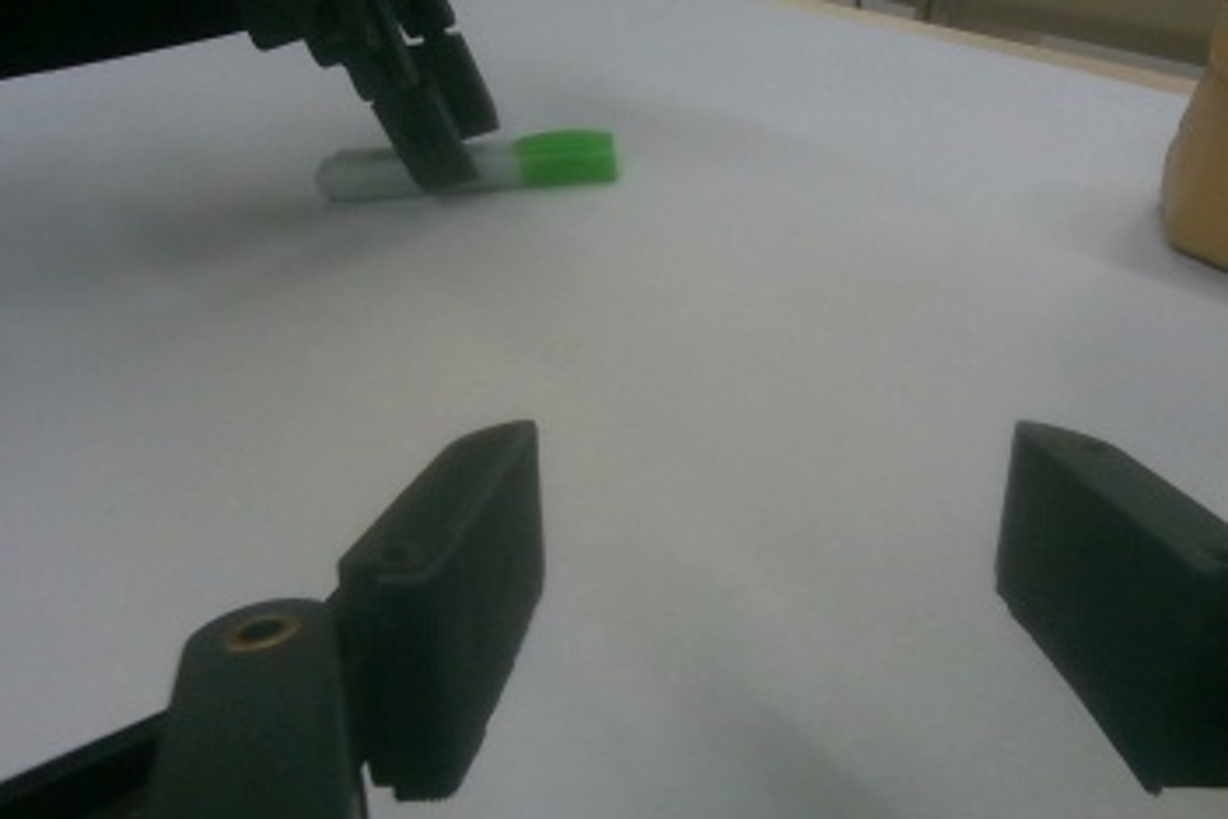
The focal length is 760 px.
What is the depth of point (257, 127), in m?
0.36
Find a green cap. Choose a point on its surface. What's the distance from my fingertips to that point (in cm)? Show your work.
Where the fingertips would meet: at (766, 464), depth: about 11.2 cm
Green cap: at (565, 159), depth: about 31.3 cm
Forward = object depth - fingertip depth = 31.3 - 11.2 = 20.1 cm
Right of the fingertips: about -6.7 cm
Down from the fingertips: about -11.4 cm
Total distance = sqrt(forward^2 + right^2 + down^2) = sqrt(20.1^2 + (-6.7)^2 + (-11.4)^2) = 24.1 cm
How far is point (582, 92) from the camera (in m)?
0.39
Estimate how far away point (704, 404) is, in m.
0.22
